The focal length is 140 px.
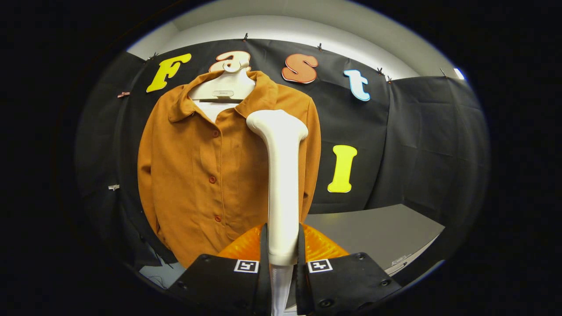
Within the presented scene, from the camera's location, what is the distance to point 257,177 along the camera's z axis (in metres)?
0.265

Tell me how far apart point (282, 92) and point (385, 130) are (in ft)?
2.952

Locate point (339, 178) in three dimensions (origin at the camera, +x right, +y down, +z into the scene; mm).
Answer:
(324, 101, 799)

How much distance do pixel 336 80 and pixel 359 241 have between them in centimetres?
89.8

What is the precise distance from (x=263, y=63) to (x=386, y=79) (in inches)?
38.54

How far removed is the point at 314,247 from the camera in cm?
8.8

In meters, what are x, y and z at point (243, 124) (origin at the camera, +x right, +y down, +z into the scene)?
(-0.078, -0.085, 0.252)

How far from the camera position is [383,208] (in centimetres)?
46.4

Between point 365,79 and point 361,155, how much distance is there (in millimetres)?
624

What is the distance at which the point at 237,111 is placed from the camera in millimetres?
236

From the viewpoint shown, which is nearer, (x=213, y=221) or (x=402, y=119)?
(x=213, y=221)

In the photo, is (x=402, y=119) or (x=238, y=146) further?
(x=402, y=119)

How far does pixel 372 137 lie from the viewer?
0.796m

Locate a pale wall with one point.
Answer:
(307,30)

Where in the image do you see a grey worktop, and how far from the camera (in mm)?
[373, 232], 307 mm

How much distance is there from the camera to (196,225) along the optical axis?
25.5cm

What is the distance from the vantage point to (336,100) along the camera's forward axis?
71.0 cm

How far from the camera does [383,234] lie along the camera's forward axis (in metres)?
0.291

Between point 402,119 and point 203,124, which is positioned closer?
point 203,124
